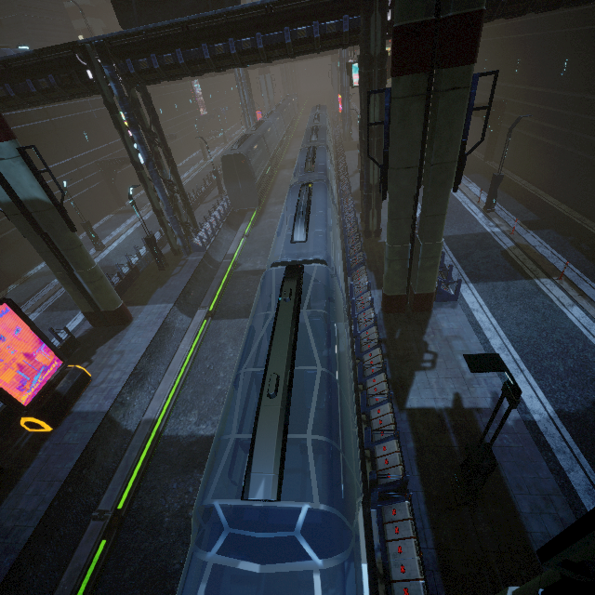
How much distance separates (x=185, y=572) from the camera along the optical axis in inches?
336

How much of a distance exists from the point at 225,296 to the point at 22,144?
2178cm

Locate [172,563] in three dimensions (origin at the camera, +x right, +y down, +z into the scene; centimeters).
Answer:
(-367, 781, 873)

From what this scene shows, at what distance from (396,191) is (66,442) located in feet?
49.9

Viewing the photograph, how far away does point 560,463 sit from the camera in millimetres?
8375

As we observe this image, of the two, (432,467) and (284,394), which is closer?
(284,394)

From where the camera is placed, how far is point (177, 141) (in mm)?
47344

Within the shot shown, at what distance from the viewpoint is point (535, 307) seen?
42.9 feet

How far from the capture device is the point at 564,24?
737 inches

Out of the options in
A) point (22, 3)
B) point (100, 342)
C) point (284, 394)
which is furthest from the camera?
point (22, 3)

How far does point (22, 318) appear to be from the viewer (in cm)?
1102

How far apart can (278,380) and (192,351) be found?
10.8 metres

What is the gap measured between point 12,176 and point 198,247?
11.1m

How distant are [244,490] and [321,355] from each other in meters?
4.47

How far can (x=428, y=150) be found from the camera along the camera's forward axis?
10008 millimetres

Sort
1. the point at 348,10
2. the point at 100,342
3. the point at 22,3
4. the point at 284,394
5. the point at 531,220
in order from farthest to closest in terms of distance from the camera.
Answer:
the point at 22,3 → the point at 531,220 → the point at 100,342 → the point at 348,10 → the point at 284,394

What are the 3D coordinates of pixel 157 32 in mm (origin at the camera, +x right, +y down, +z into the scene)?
(-6573, -12470, 13977)

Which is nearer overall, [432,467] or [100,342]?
[432,467]

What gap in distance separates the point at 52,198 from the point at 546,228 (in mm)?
25590

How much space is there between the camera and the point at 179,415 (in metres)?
12.6

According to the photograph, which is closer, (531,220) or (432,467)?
(432,467)

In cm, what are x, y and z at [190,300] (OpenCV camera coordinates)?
(-662, 20, 1833)

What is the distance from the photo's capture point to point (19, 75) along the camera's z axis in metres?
15.6
